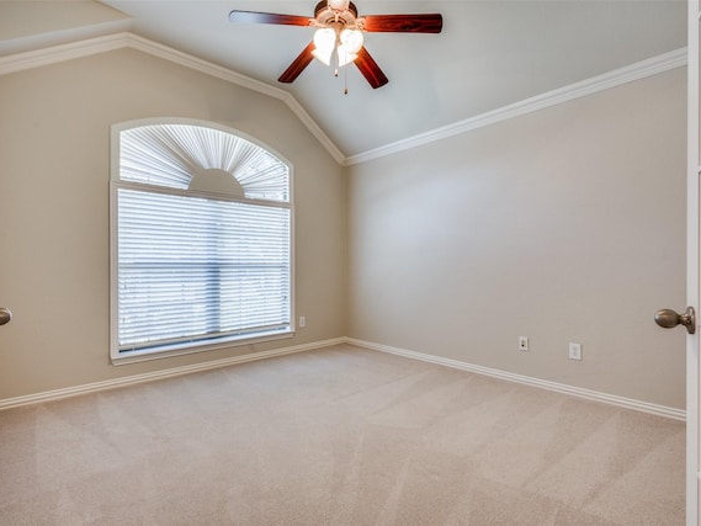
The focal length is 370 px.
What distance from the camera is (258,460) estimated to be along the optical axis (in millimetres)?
1941

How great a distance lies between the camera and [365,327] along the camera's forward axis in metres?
4.61

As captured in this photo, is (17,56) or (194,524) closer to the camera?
(194,524)

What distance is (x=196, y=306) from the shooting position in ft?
11.7

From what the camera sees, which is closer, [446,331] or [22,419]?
[22,419]

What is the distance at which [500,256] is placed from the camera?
3.39 meters

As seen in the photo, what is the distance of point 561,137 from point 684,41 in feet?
2.79

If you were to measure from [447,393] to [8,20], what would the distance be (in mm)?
4145

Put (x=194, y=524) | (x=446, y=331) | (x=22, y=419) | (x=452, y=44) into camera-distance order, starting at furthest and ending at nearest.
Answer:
(x=446, y=331) > (x=452, y=44) > (x=22, y=419) > (x=194, y=524)

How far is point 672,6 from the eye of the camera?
7.65 feet

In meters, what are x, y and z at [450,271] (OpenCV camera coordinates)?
(1.01, 0.09, 3.76)

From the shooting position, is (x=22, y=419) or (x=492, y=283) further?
(x=492, y=283)

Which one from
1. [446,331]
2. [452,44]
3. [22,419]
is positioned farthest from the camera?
[446,331]

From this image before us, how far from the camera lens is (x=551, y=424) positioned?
2.43m

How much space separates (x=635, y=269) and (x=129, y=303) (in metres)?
3.99

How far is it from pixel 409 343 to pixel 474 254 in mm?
1234

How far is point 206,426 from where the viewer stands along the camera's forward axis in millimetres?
2334

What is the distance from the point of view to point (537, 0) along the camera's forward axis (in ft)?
8.30

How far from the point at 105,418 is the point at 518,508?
252 cm

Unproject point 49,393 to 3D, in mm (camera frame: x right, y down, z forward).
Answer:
(-2298, 999, 2735)

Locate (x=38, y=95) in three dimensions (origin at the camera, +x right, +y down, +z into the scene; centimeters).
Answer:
(-235, -126, 270)

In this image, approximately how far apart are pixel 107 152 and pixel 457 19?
298 cm

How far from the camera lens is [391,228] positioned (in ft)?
14.2
